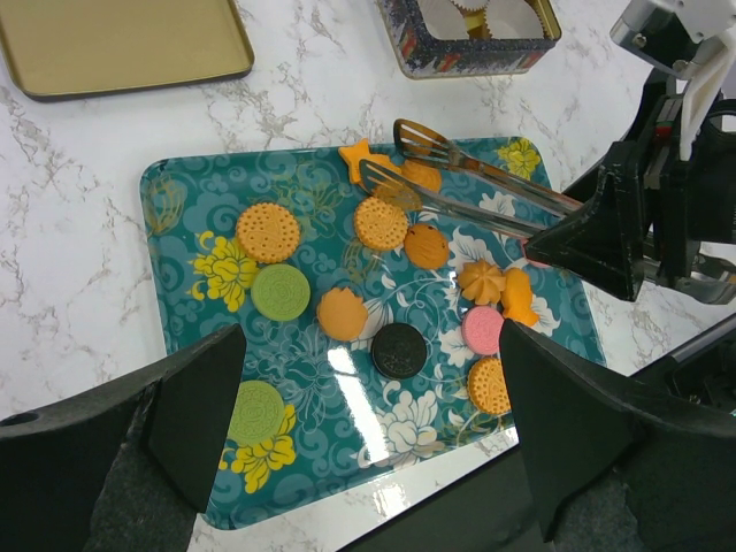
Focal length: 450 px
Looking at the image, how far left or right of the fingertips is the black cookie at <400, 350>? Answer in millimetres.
23 millimetres right

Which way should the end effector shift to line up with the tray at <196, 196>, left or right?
left

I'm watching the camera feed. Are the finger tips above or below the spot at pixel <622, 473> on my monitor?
above

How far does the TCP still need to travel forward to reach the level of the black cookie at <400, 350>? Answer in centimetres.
~10.4 centimetres

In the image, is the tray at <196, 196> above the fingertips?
yes

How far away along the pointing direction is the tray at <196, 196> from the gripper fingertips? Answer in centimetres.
~18.7 centimetres

